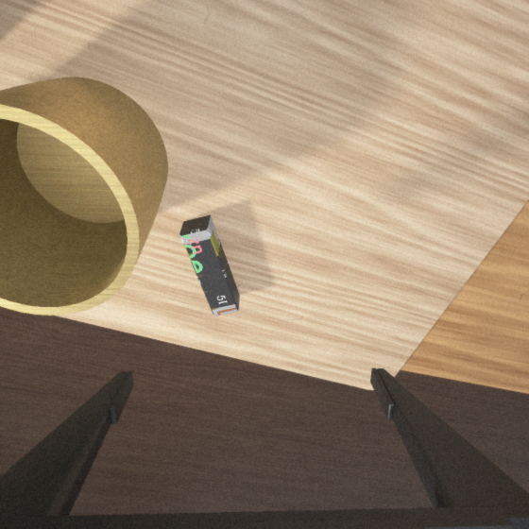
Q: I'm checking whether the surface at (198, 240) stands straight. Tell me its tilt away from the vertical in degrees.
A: 90
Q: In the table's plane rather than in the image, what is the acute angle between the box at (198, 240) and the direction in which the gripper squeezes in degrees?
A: 75
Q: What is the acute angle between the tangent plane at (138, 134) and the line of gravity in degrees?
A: 2
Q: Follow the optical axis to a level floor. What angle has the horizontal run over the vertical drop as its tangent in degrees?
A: 33
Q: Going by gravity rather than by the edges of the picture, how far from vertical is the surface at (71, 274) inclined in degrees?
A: 1
